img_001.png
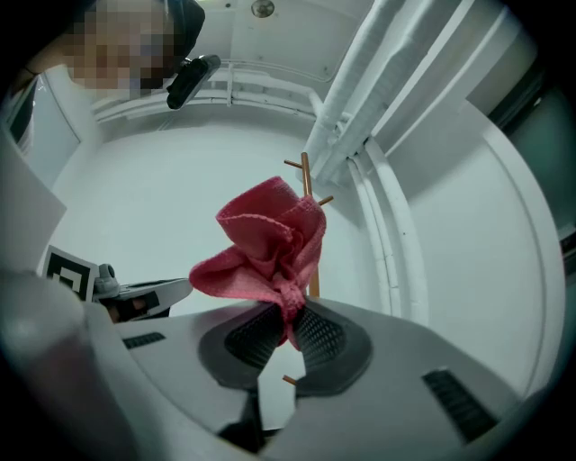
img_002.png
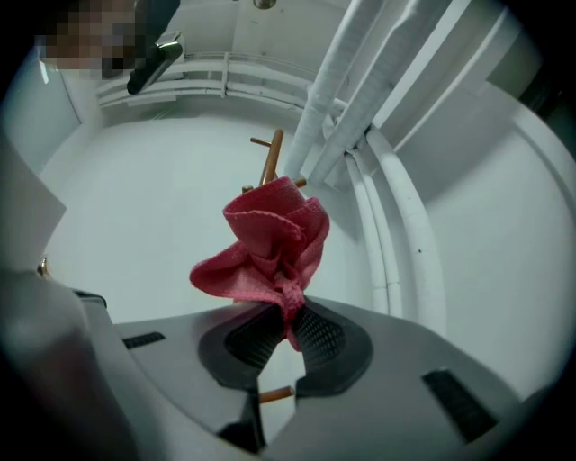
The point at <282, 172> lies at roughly 952 millimeters from the camera.
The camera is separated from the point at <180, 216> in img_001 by 733 millimeters.
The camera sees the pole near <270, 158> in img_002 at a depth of 346 millimeters.
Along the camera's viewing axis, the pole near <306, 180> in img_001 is 525 millimeters out.
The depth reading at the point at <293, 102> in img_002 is 966 millimeters.
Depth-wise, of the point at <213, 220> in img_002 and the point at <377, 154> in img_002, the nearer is the point at <377, 154> in img_002.
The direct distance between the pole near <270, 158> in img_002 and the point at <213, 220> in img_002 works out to 485 millimeters.
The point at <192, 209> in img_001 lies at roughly 774 millimeters from the camera.
